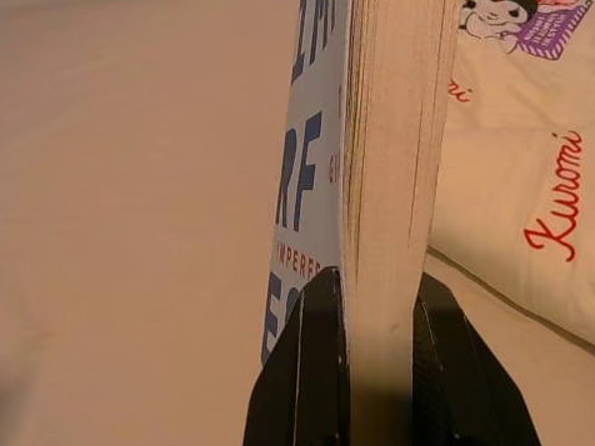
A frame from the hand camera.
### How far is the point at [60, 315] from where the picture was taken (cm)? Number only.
51.6

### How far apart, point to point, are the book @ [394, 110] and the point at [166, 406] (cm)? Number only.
42.1

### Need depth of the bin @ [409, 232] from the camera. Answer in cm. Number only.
not found

